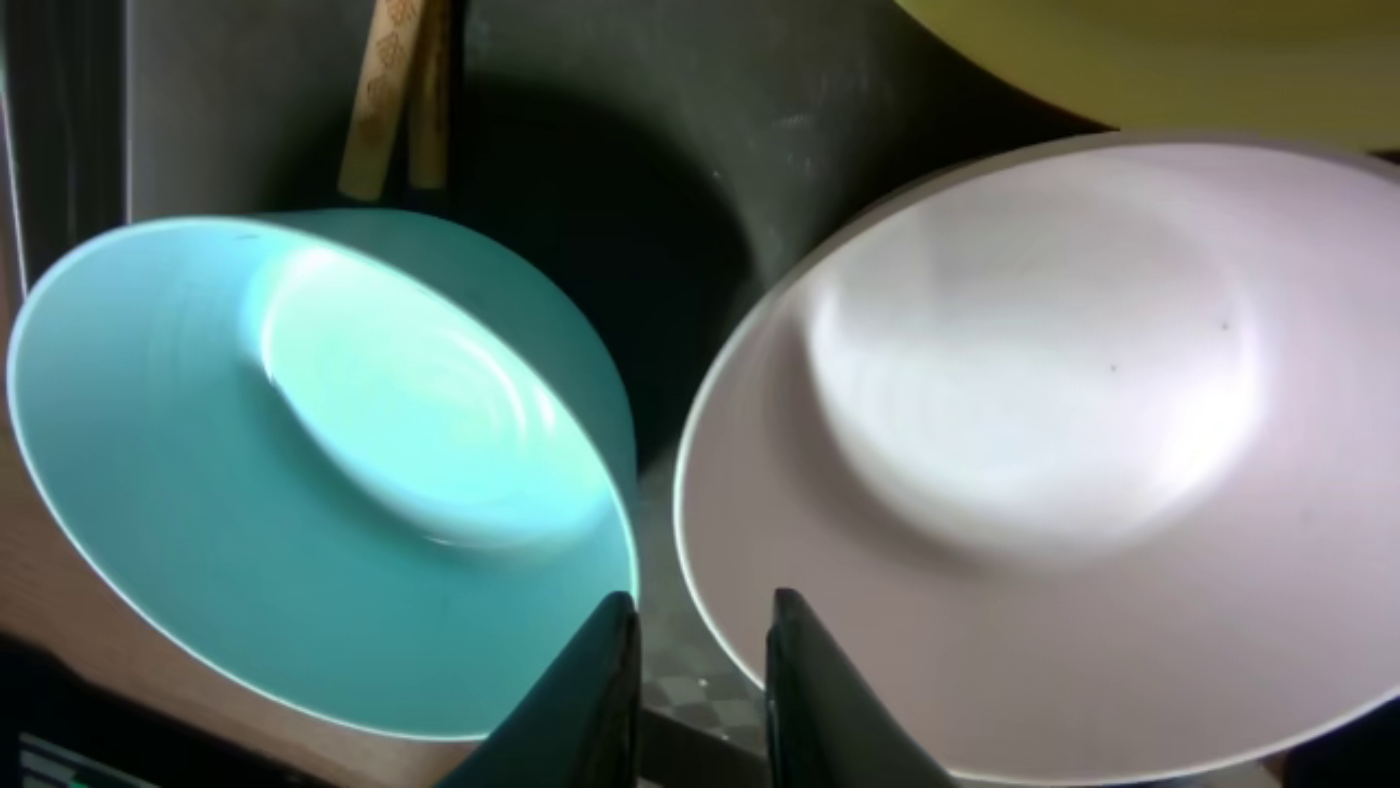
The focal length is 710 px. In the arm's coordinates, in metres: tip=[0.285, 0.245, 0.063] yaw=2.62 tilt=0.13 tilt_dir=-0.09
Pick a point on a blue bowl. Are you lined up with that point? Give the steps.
Blue bowl: pixel (322, 419)
Going straight down, the gripper lands at: (727, 441)
Gap right in the image ≈ -0.103 m
Gap up in the image ≈ -0.014 m (measured in the arm's xy plane; from this camera angle, the point appears above the landing spot)
Image right, in the arm's axes = (cos(yaw), sin(yaw)) = (cos(2.62), sin(2.62)) = (-0.867, 0.498)
Image up, in the arm's axes = (-sin(yaw), cos(yaw)) = (-0.498, -0.867)
Move = gap right × image right + gap up × image up = -0.103 × (-0.867, 0.498) + (-0.014) × (-0.498, -0.867) = (0.096, -0.039) m
New position = tip + move = (0.285, 0.245) + (0.096, -0.039) = (0.381, 0.206) m
Distance to move = √(0.096² + (-0.039)²) = 0.104 m
Lined up (within 0.02 m)? 0.104 ≥ 0.02, so no
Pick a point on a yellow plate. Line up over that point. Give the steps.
Yellow plate: pixel (1272, 66)
Going straight down, the gripper lands at: (727, 441)
Gap right in the image ≈ 0.085 m
Gap up in the image ≈ 0.069 m
Image right, in the arm's axes = (cos(yaw), sin(yaw)) = (cos(2.62), sin(2.62)) = (-0.867, 0.498)
Image up, in the arm's axes = (-sin(yaw), cos(yaw)) = (-0.498, -0.867)
Move = gap right × image right + gap up × image up = 0.085 × (-0.867, 0.498) + 0.069 × (-0.498, -0.867) = (-0.108, -0.017) m
New position = tip + move = (0.285, 0.245) + (-0.108, -0.017) = (0.177, 0.228) m
Distance to move = √((-0.108)² + (-0.017)²) = 0.109 m
Lined up before the move (within 0.02 m)? 0.109 ≥ 0.02, so no
